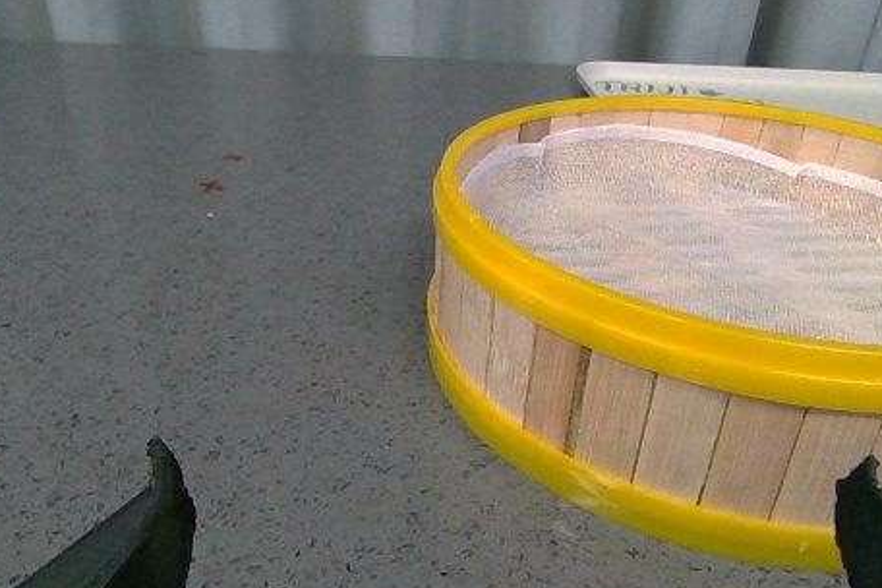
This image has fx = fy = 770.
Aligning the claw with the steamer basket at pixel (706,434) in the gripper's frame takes 5.8 centimeters right and 4.7 centimeters down.
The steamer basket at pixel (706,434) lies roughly 10.7 centimeters from the fingertips.
